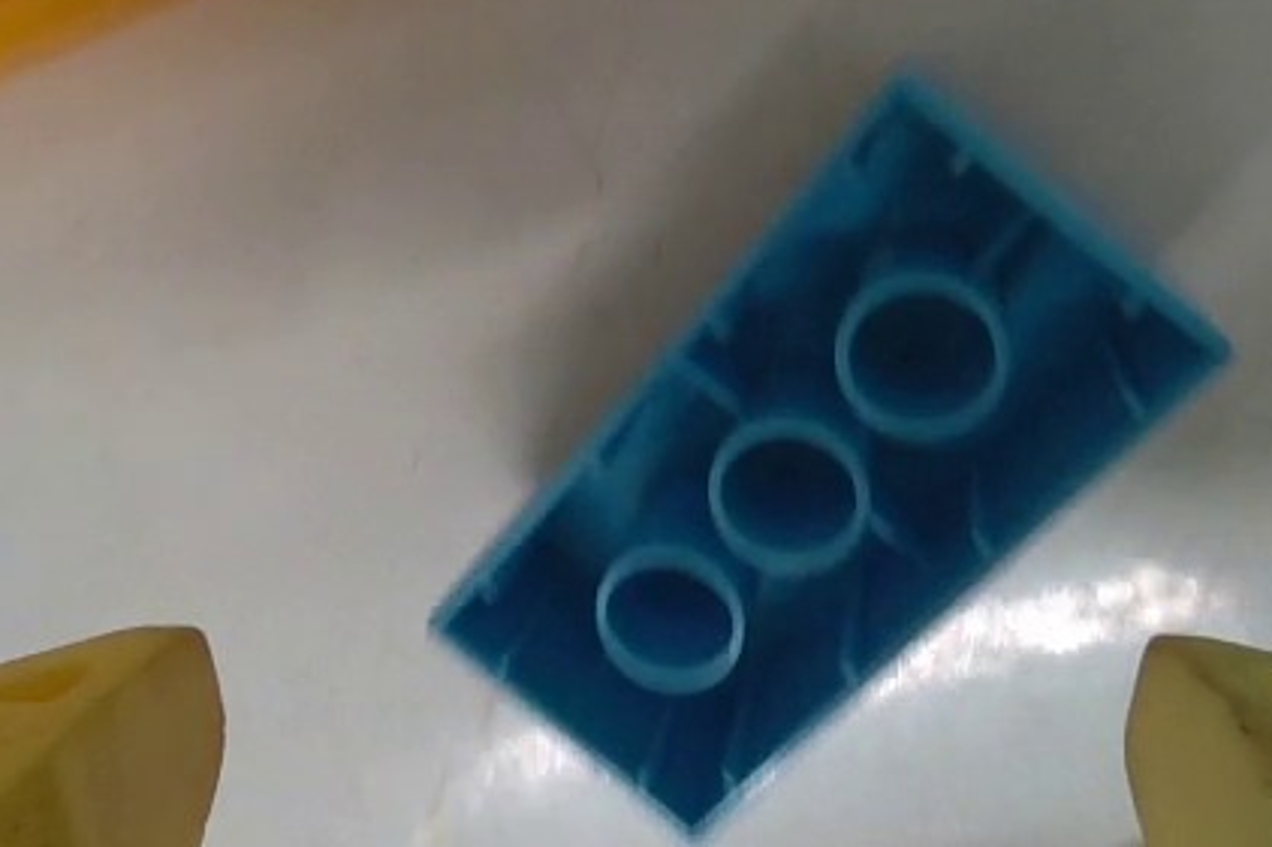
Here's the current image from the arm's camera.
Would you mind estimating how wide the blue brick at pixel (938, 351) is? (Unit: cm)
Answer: 3.0 cm
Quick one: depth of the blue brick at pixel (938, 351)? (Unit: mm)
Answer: 97 mm
